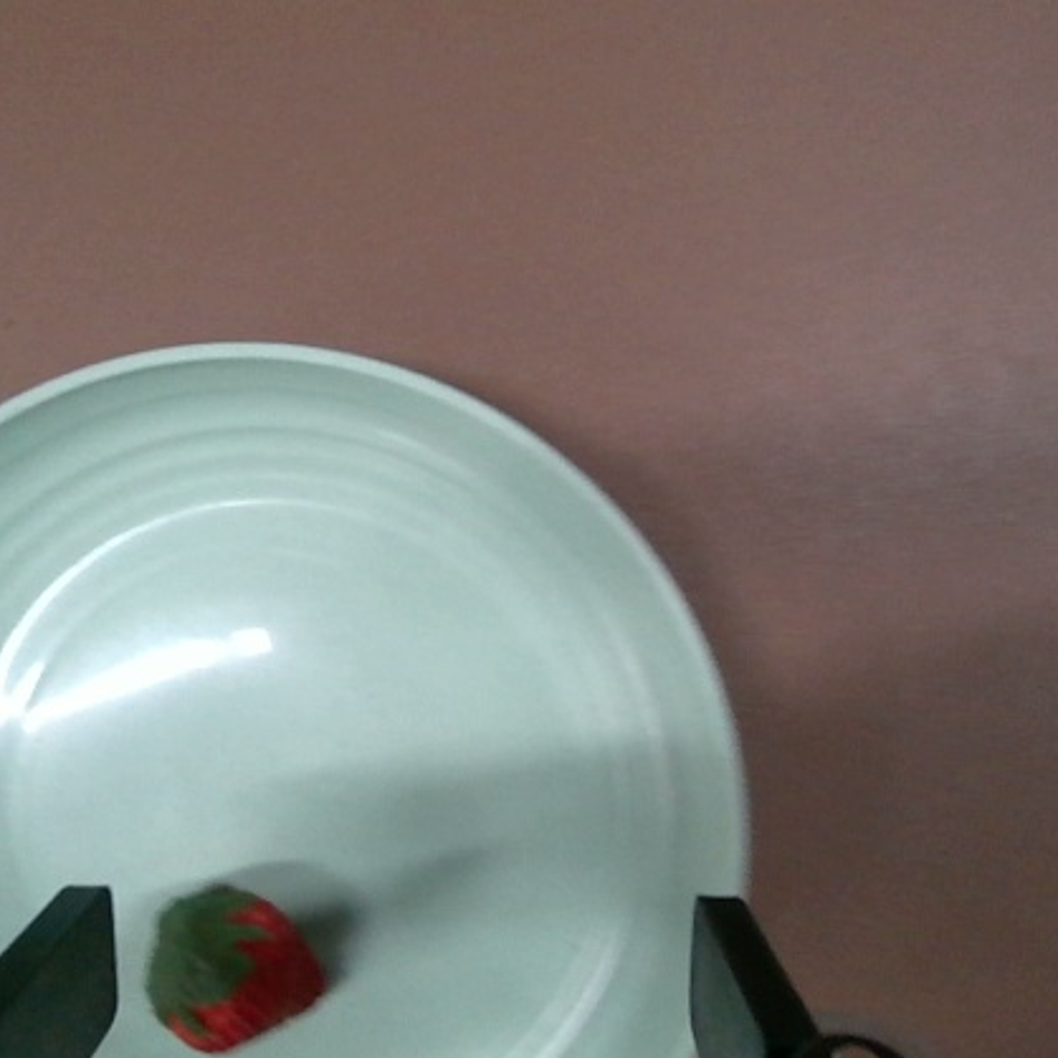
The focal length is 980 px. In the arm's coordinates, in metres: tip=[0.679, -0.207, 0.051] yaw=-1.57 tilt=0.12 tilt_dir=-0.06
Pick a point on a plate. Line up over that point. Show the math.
Plate: pixel (269, 618)
Where the gripper would land: (418, 869)
Error right in the picture ≈ -0.031 m
Error up in the picture ≈ 0.056 m
Picture right, in the arm's axes = (cos(yaw), sin(yaw)) = (cos(-1.57), sin(-1.57)) = (0.001, -1.000)
Picture up, in the arm's axes = (-sin(yaw), cos(yaw)) = (1.000, 0.001)
Move = error right × picture right + error up × picture up = -0.031 × (0.001, -1.000) + 0.056 × (1.000, 0.001) = (0.056, 0.031) m
New position = tip + move = (0.679, -0.207) + (0.056, 0.031) = (0.735, -0.176) m
Length of the move = √(0.056² + 0.031²) = 0.064 m
Lined up before moving (within 0.02 m)? 0.064 ≥ 0.02, so no
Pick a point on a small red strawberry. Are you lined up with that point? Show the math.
Small red strawberry: pixel (236, 970)
Where the gripper would land: (418, 869)
Error right in the picture ≈ -0.034 m
Error up in the picture ≈ -0.012 m
Picture right, in the arm's axes = (cos(yaw), sin(yaw)) = (cos(-1.57), sin(-1.57)) = (0.001, -1.000)
Picture up, in the arm's axes = (-sin(yaw), cos(yaw)) = (1.000, 0.001)
Move = error right × picture right + error up × picture up = -0.034 × (0.001, -1.000) + (-0.012) × (1.000, 0.001) = (-0.012, 0.034) m
New position = tip + move = (0.679, -0.207) + (-0.012, 0.034) = (0.667, -0.173) m
Length of the move = √((-0.012)² + 0.034²) = 0.036 m
Lined up (within 0.02 m)? 0.036 ≥ 0.02, so no
